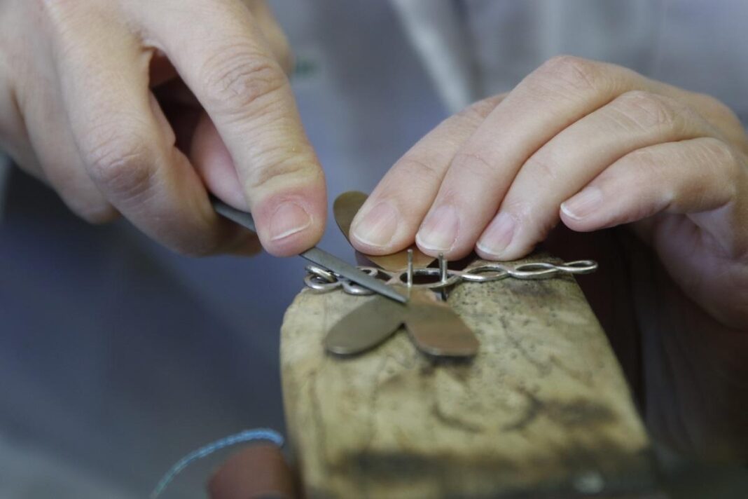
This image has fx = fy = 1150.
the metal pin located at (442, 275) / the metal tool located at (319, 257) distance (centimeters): 4
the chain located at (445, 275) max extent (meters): 0.08
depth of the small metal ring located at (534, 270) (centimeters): 32
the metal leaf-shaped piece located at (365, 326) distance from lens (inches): 11
